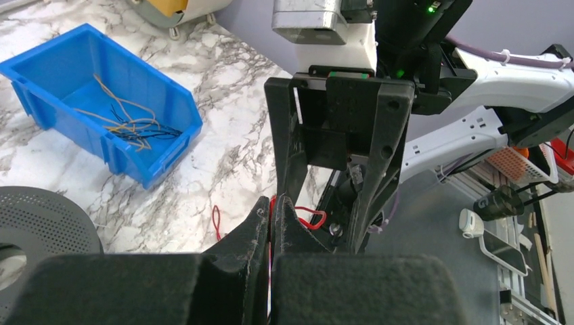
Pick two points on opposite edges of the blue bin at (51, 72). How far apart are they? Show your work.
True span ≈ 16.9 cm
Edges: (71, 139), (129, 53)
Span in the image = √((129 − 71)² + (139 − 53)²) = 104 px
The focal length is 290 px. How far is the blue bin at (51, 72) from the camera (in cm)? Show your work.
Distance = focal length × true span / span in the image = 290 × 16.9 / 104 = 47.1 cm
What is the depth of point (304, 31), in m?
0.18
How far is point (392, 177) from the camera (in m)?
0.23
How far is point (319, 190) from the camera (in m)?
0.65
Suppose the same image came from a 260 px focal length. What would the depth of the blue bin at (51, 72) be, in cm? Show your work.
Distance = focal length × true span / span in the image = 260 × 16.9 / 104 = 42.2 cm
